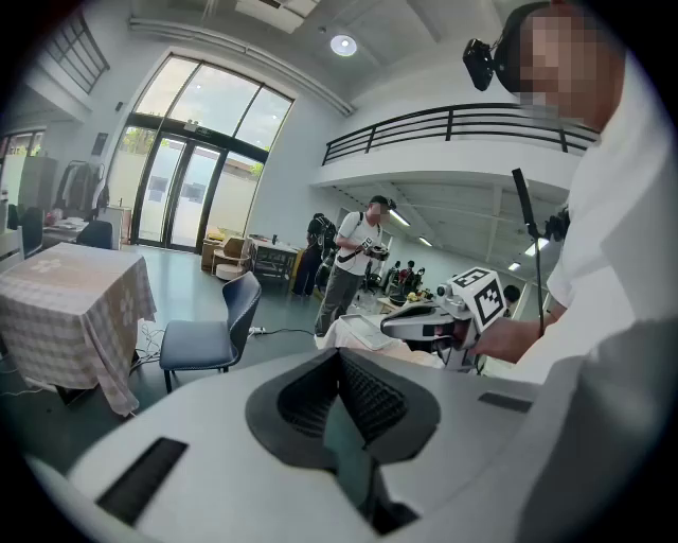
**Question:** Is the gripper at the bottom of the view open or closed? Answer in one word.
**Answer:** Open

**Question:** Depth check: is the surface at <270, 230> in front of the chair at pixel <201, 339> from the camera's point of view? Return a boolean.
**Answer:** False

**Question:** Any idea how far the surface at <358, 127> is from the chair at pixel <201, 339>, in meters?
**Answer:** Around 4.65 m.

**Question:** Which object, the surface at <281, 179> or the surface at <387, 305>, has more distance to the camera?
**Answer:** I think the surface at <281, 179>.

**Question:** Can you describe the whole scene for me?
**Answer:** This is a wide fisheye view of a bright, high-ceilinged room with tall glass doors and a railed balcony. A person in a white top is close by on the right, and another person stands further back holding some equipment. There are also chairs, tables and more people in the background.

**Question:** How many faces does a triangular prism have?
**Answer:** Five faces

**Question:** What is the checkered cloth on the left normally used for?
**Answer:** Covering a table

